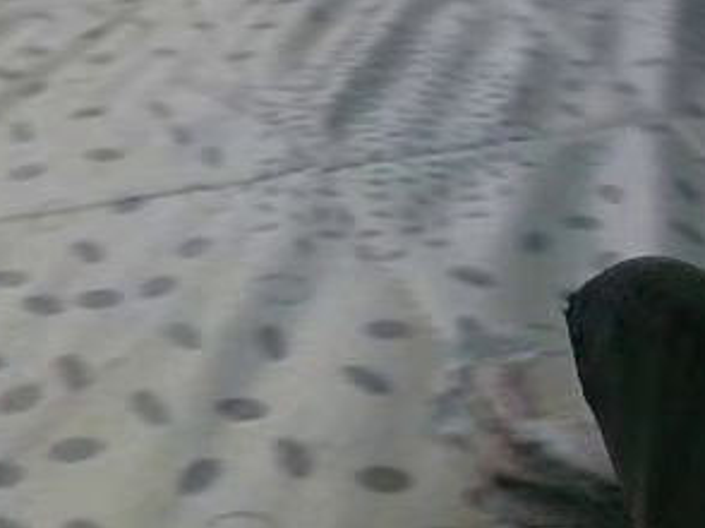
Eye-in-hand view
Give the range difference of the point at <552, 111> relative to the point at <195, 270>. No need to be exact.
Around 70 mm.

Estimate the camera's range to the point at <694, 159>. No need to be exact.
Around 255 mm.

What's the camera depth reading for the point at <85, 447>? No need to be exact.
Around 158 mm.

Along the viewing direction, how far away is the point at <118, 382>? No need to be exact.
Around 170 mm.

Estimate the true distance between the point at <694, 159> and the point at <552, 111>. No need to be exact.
Around 36 mm.

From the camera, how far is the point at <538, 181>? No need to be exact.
Around 238 mm.

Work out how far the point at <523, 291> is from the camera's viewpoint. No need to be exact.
Around 204 mm.

